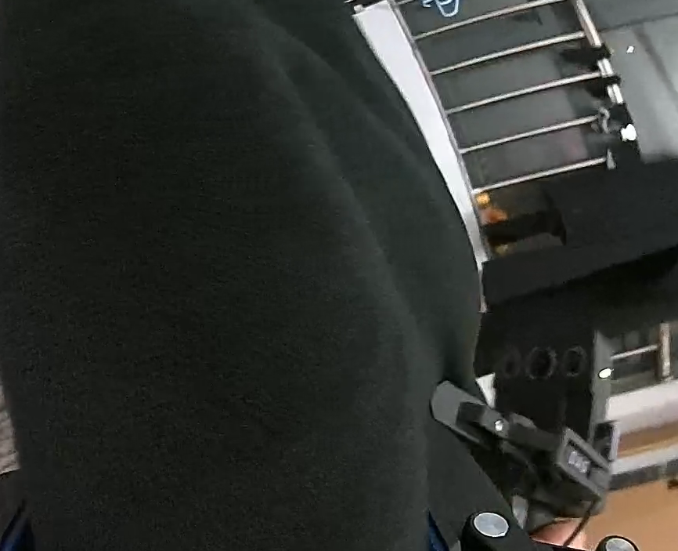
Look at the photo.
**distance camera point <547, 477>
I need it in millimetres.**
It's about 217 mm away.

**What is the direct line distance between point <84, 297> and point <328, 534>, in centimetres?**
Around 6.6 cm, point to point.

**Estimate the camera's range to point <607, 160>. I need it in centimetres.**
Point <607, 160> sits about 135.9 cm away.

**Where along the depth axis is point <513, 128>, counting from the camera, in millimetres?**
I'd estimate 1434 mm.

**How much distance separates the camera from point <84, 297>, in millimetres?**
About 83 mm.

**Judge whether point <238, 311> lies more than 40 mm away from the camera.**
yes

